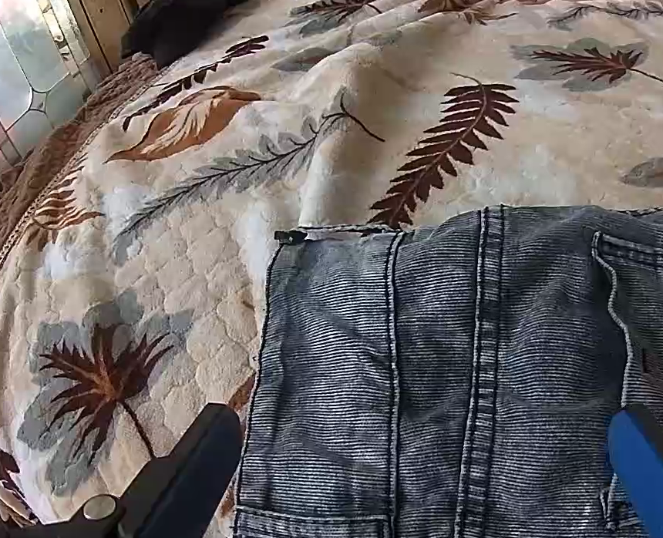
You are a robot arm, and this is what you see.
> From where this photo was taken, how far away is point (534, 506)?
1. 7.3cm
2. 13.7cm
2.
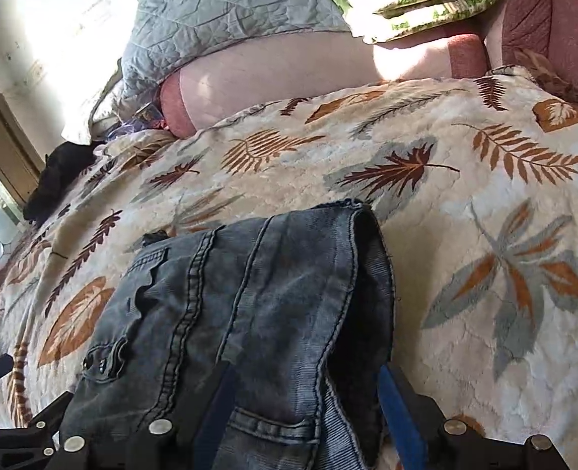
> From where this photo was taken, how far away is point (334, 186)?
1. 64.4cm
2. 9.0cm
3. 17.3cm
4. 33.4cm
4.
